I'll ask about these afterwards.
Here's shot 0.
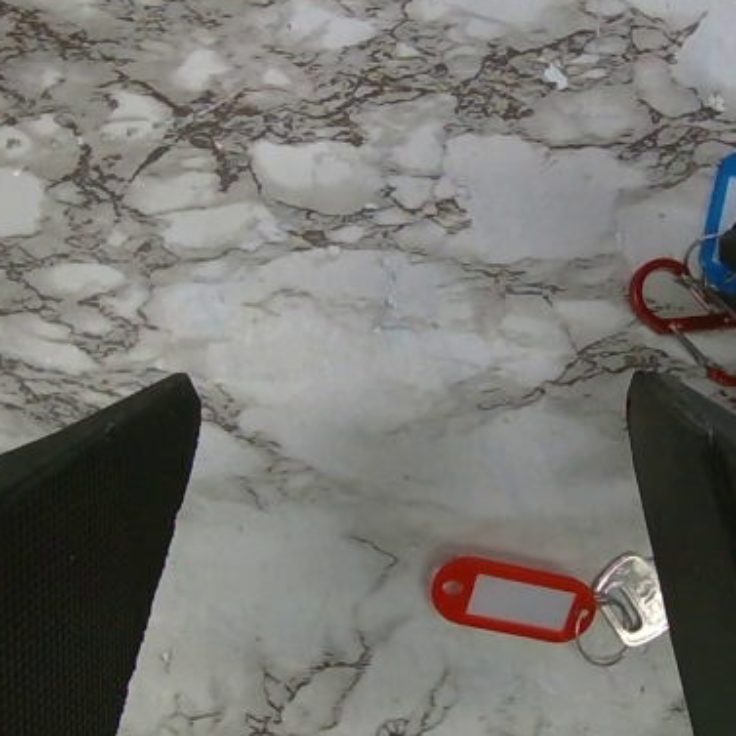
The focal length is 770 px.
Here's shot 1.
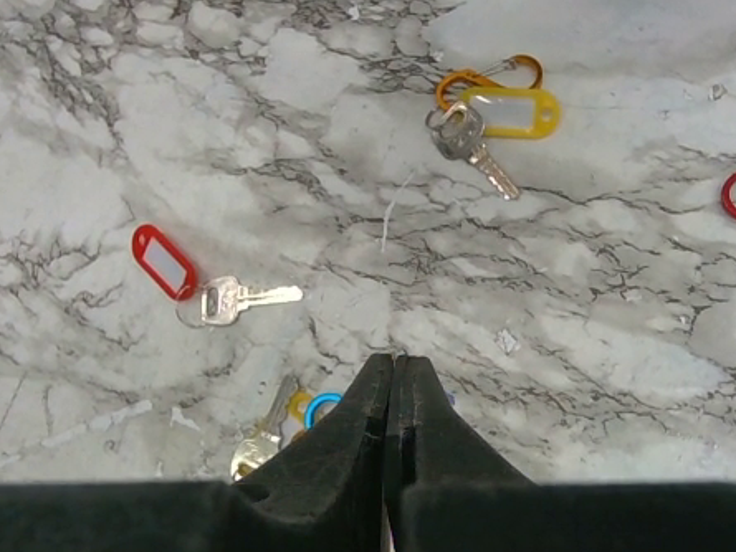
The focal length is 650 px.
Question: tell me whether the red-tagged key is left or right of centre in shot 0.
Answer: Right

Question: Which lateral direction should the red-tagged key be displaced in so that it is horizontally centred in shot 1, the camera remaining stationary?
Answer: Right

